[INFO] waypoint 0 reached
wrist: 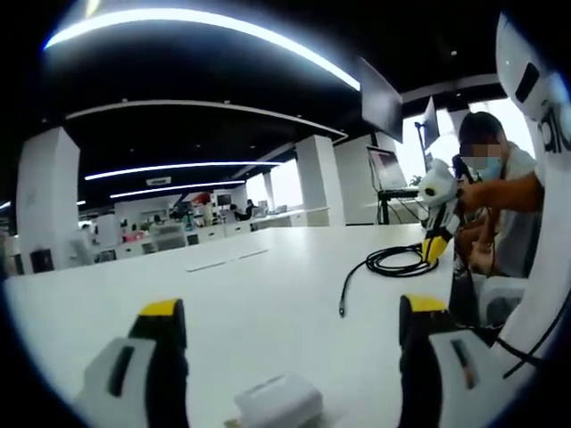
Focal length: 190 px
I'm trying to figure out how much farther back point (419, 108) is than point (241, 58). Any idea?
~126.3 centimetres.

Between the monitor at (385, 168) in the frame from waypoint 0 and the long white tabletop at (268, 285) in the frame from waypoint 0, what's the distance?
~86.6 centimetres.

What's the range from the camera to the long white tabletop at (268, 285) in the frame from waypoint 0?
~34.7 centimetres.

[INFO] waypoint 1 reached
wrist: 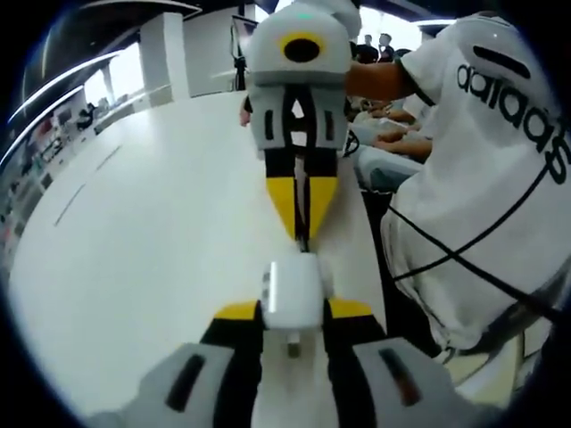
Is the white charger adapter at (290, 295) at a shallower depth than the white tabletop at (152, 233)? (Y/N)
Y.

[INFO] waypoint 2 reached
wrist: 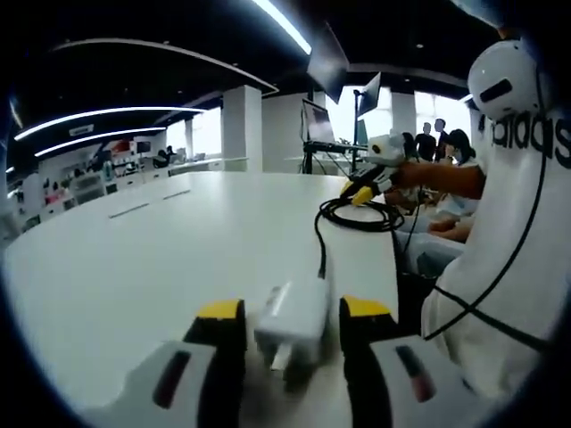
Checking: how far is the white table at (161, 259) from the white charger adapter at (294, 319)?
~18.6 centimetres.

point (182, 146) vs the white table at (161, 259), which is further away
Point (182, 146).

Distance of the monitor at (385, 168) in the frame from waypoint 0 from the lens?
~89.0 centimetres.

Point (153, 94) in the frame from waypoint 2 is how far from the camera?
~298.4 centimetres.

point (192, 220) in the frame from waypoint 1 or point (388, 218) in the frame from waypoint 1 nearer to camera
Point (192, 220) in the frame from waypoint 1.

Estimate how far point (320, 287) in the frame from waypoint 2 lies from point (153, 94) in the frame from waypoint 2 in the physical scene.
~530.3 centimetres.

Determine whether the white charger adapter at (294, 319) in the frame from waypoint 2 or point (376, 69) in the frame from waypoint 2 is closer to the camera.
The white charger adapter at (294, 319) in the frame from waypoint 2.

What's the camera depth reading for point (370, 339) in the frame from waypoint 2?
~6.0 centimetres.

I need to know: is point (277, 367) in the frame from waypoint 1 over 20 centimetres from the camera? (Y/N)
N.

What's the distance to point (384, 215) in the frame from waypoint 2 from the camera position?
~31.9 centimetres.

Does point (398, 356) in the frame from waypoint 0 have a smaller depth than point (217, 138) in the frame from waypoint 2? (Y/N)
Y.

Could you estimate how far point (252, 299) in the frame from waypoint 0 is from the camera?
~29.5 centimetres.

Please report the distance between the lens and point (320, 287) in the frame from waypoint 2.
~11.3 centimetres.

